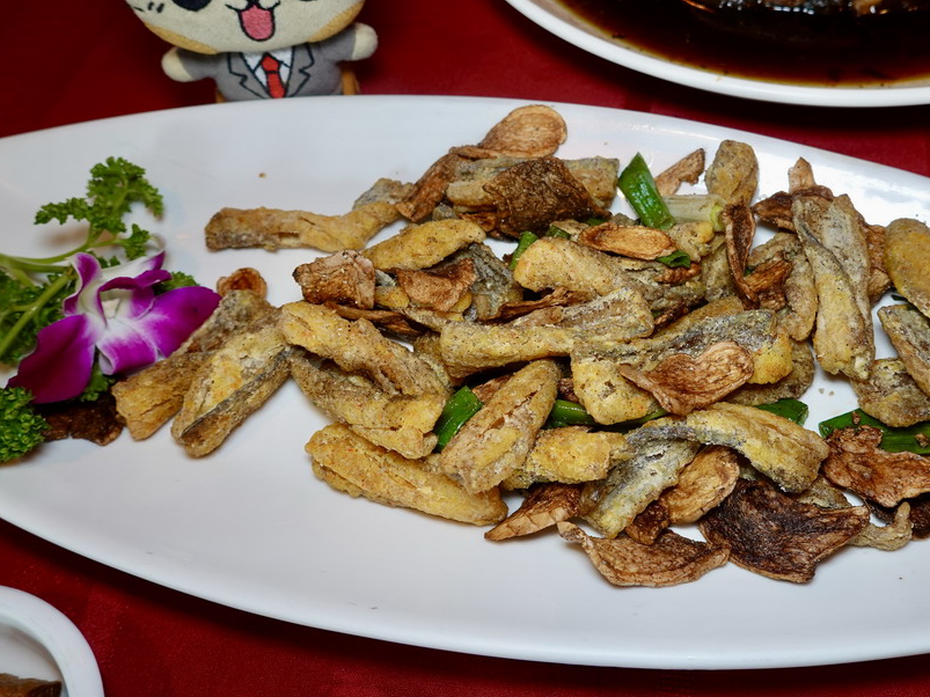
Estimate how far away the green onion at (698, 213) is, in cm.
31.2
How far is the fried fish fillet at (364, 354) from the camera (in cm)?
28.6
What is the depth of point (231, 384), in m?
0.29
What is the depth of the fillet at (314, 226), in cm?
33.4
